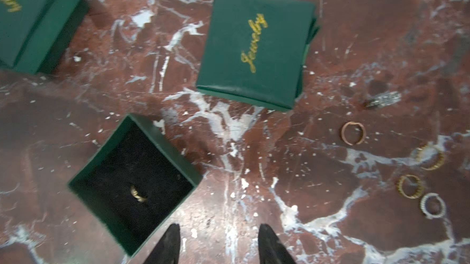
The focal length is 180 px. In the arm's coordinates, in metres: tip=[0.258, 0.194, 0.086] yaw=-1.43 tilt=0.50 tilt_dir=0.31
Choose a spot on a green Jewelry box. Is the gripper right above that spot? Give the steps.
Green Jewelry box: pixel (137, 179)
Going straight down, the gripper lands at: (225, 187)
Error right in the picture ≈ -0.081 m
Error up in the picture ≈ 0.008 m
Picture right, in the arm's axes = (cos(yaw), sin(yaw)) = (cos(-1.43), sin(-1.43)) = (0.140, -0.990)
Picture up, in the arm's axes = (-sin(yaw), cos(yaw)) = (0.990, 0.140)
Move = error right × picture right + error up × picture up = -0.081 × (0.140, -0.990) + 0.008 × (0.990, 0.140) = (-0.003, 0.081) m
New position = tip + move = (0.258, 0.194) + (-0.003, 0.081) = (0.255, 0.275) m
Distance to move = √((-0.003)² + 0.081²) = 0.081 m
Lined up (within 0.02 m)? 0.081 ≥ 0.02, so no
